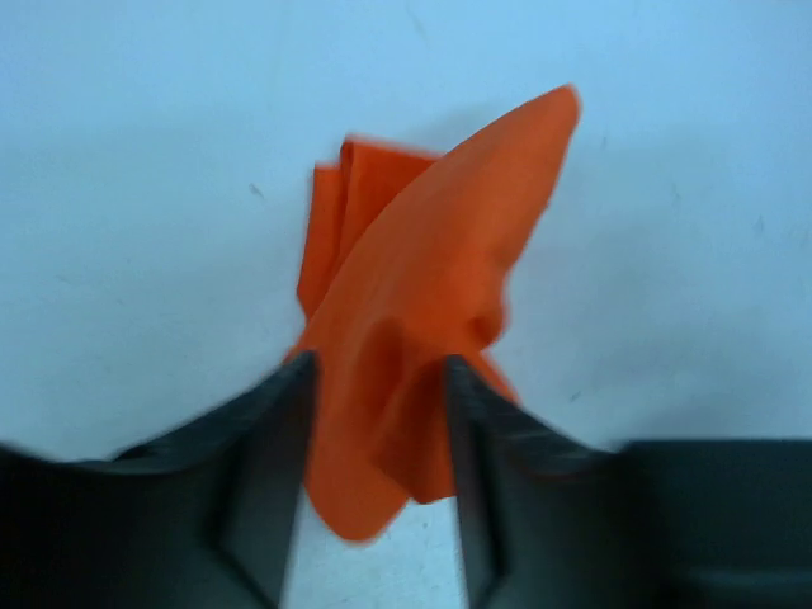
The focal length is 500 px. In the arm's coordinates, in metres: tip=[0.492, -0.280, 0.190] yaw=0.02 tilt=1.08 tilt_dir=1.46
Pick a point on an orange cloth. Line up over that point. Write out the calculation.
Orange cloth: pixel (399, 298)
Spot straight below the gripper: (360, 371)
Offset right in the picture ≈ 0.012 m
Offset up in the picture ≈ 0.027 m
Picture right, in the arm's axes = (cos(yaw), sin(yaw)) = (cos(0.02), sin(0.02)) = (1.000, 0.020)
Picture up, in the arm's axes = (-sin(yaw), cos(yaw)) = (-0.020, 1.000)
Move = offset right · picture right + offset up · picture up = 0.012 · (1.000, 0.020) + 0.027 · (-0.020, 1.000) = (0.011, 0.027) m
Goal = tip + move = (0.492, -0.280) + (0.011, 0.027) = (0.503, -0.253) m
Length of the move = √(0.011² + 0.027²) = 0.029 m
Already lined up (within 0.02 m)? 0.029 ≥ 0.02, so no
